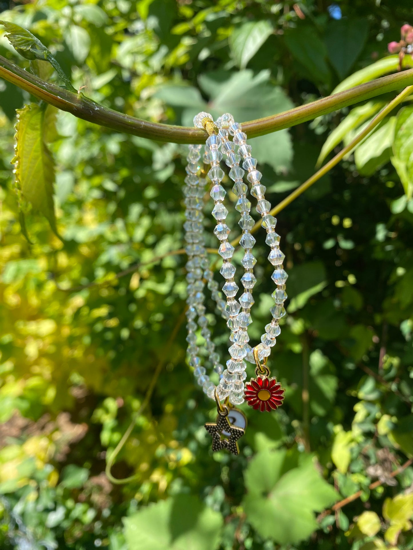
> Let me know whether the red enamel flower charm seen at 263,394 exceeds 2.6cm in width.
No.
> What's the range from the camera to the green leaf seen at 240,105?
Looking through the camera, the green leaf seen at 240,105 is about 26.2cm away.
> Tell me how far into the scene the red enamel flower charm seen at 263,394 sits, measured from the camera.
From the look of it, the red enamel flower charm seen at 263,394 is 15.1cm from the camera.
